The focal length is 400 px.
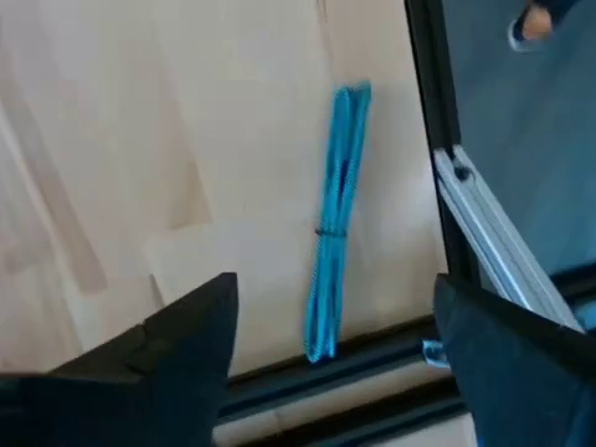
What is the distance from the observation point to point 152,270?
0.804ft

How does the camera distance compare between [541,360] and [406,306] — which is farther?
[406,306]

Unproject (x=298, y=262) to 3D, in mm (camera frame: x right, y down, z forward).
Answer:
(0, 25, 259)

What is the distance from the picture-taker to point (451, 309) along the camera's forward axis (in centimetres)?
9.2

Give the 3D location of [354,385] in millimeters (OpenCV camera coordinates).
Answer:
(38, 110, 272)

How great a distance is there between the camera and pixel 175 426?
0.067 m

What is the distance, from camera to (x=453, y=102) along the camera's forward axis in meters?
0.252

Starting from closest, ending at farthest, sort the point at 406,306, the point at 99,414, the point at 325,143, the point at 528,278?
the point at 99,414, the point at 528,278, the point at 325,143, the point at 406,306

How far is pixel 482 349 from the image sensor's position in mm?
80

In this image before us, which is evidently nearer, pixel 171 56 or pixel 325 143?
pixel 171 56

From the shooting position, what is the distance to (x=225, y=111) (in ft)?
0.762

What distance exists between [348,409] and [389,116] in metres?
0.198

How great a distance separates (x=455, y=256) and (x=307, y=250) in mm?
98

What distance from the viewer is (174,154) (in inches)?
9.17

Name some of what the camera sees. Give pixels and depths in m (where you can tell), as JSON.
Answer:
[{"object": "desk", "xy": [86, 148], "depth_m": 0.225}, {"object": "blue USB cable", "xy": [333, 224]}]

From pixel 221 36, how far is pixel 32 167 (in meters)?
0.127

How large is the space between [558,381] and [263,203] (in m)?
0.200

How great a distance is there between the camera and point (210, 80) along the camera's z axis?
22.7cm
